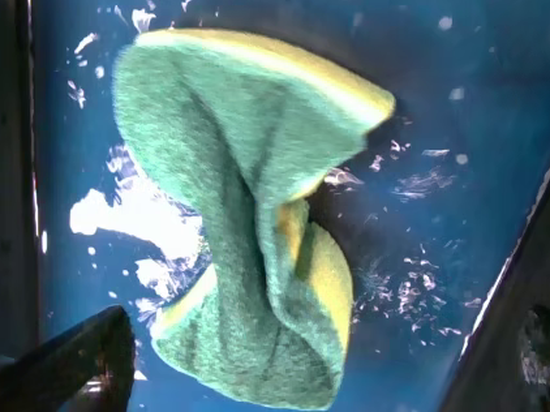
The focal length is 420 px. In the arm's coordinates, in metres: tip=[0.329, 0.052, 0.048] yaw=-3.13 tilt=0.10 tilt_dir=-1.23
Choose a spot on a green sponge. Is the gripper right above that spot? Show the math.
Green sponge: at (244, 116)
Where the gripper would land: (331, 216)
Offset right in the picture ≈ -0.020 m
Offset up in the picture ≈ 0.043 m
Picture right, in the arm's axes = (cos(yaw), sin(yaw)) = (cos(-3.13), sin(-3.13)) = (-1.000, -0.012)
Picture up, in the arm's axes = (-sin(yaw), cos(yaw)) = (0.012, -1.000)
Move = offset right · picture right + offset up · picture up = -0.020 · (-1.000, -0.012) + 0.043 · (0.012, -1.000) = (0.021, -0.043) m
Goal = tip + move = (0.329, 0.052) + (0.021, -0.043) = (0.350, 0.009) m
Length of the move = √(0.021² + (-0.043)²) = 0.048 m
Lined up (within 0.02 m)? 0.048 ≥ 0.02, so no
